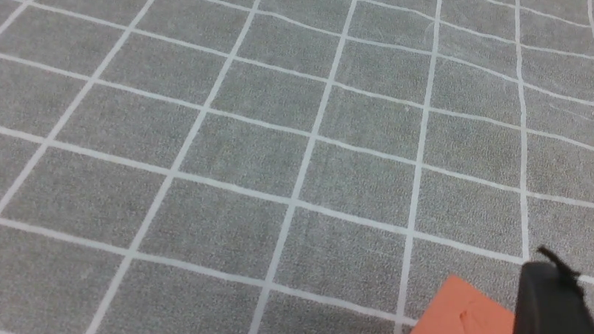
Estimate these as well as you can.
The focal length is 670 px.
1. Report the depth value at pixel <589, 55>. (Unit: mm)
Around 371 millimeters.
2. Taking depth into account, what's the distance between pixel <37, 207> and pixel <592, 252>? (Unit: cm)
Around 21.7 centimeters.
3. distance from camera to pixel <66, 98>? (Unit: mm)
Around 283 millimeters.
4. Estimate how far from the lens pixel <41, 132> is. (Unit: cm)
Around 27.0 centimeters.
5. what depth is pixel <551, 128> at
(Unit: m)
Around 0.322 meters.
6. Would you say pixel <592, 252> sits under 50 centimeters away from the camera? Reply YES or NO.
YES.
